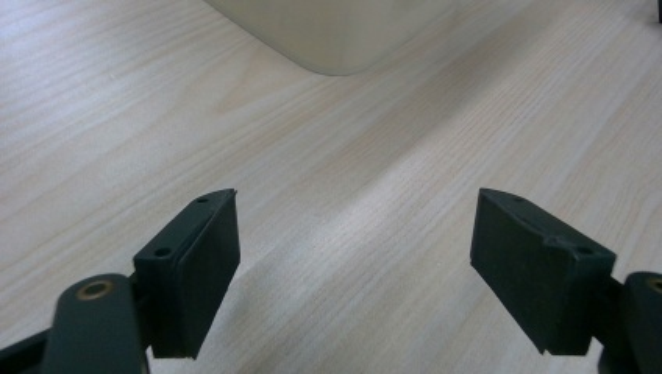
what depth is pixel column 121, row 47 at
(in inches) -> 6.9 inches.
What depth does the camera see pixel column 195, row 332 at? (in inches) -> I'd estimate 2.8 inches.
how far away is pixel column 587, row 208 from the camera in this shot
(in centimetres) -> Its depth is about 14.6 centimetres.
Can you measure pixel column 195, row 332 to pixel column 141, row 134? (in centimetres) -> That's roughly 10.7 centimetres.
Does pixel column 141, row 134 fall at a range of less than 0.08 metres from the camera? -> nope
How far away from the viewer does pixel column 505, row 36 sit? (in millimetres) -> That's 207 millimetres.
